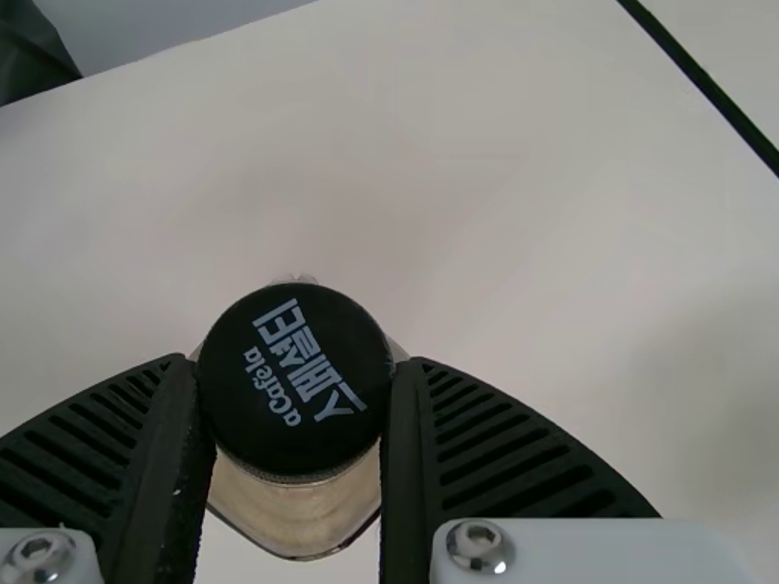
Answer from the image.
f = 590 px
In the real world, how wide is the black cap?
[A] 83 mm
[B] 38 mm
[B] 38 mm
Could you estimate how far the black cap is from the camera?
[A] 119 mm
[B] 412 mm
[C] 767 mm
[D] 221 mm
[A] 119 mm
